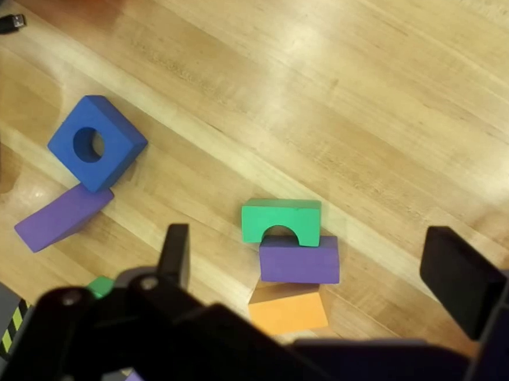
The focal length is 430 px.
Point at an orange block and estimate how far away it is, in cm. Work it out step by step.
Pixel: (287, 308)
Edge pixels: (249, 313), (321, 302)
Size in the image = √((321 − 249)² + (313 − 302)²) = 73 px
True size ≈ 7.6 cm
Depth = focal length × true size ÷ size in the image = 430 × 7.6 ÷ 73 = 44.8 cm
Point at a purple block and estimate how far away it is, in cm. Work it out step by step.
Pixel: (291, 263)
Edge pixels: (260, 259), (339, 259)
Size in the image = 339 − 260 = 79 px
True size ≈ 7.8 cm
Depth = focal length × true size ÷ size in the image = 430 × 7.8 ÷ 79 = 42.5 cm
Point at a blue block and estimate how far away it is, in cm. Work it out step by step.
Pixel: (95, 117)
Edge pixels: (69, 169), (122, 116)
Size in the image = √((122 − 69)² + (169 − 116)²) = 75 px
True size ≈ 8.2 cm
Depth = focal length × true size ÷ size in the image = 430 × 8.2 ÷ 75 = 47.0 cm
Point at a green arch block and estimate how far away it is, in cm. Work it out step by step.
Pixel: (266, 212)
Edge pixels: (241, 221), (320, 223)
Size in the image = √((320 − 241)² + (223 − 221)²) = 79 px
True size ≈ 7.7 cm
Depth = focal length × true size ÷ size in the image = 430 × 7.7 ÷ 79 = 41.9 cm
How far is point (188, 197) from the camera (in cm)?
48.2
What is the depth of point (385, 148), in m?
0.416
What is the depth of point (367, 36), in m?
0.399
